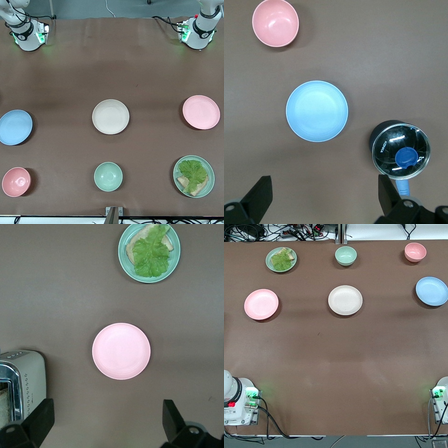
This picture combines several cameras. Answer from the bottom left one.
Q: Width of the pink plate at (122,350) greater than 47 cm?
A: Nope
